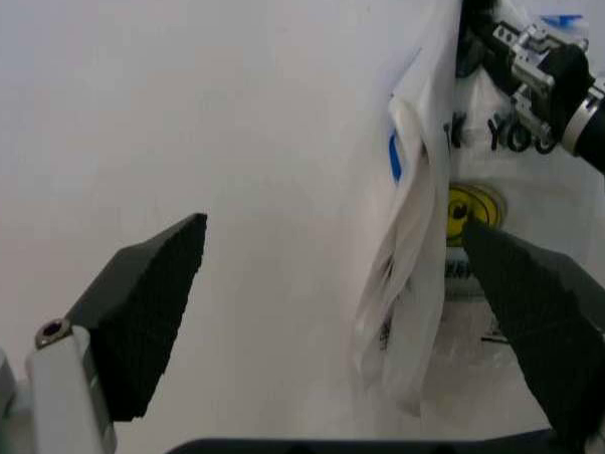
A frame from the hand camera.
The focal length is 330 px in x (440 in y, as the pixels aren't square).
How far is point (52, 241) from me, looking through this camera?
39.5 centimeters
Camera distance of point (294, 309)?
45.5 centimeters
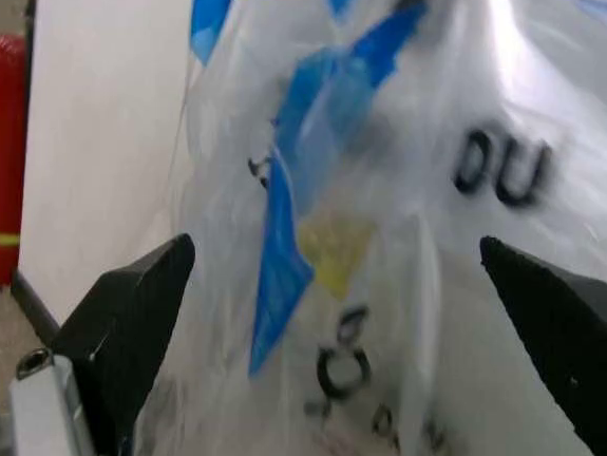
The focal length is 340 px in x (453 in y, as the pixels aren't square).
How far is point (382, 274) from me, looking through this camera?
27.1 centimeters
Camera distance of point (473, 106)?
22.6 centimeters
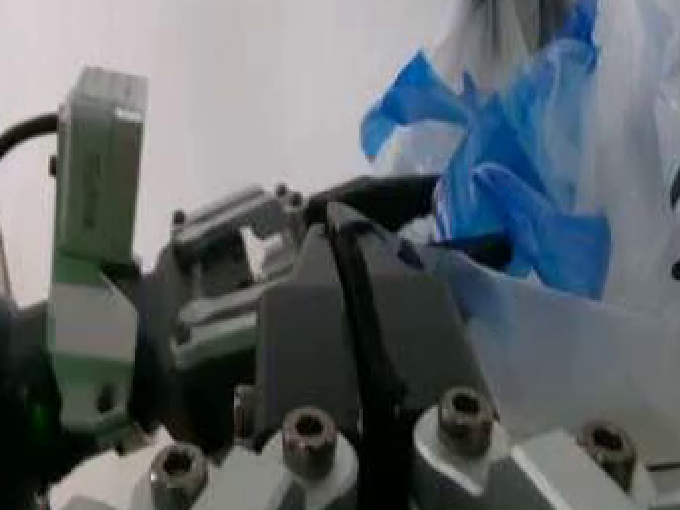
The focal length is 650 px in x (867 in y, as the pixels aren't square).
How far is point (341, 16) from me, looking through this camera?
49.9 centimeters
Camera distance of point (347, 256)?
13.6 centimeters
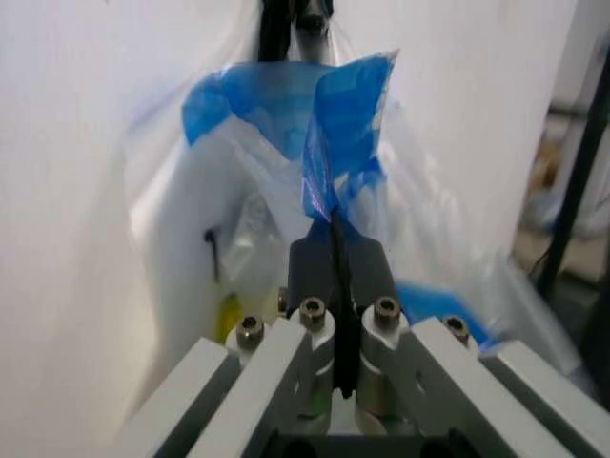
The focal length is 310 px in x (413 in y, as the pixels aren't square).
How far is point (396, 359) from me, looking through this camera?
8.3 centimeters
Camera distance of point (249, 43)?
23.6 centimeters
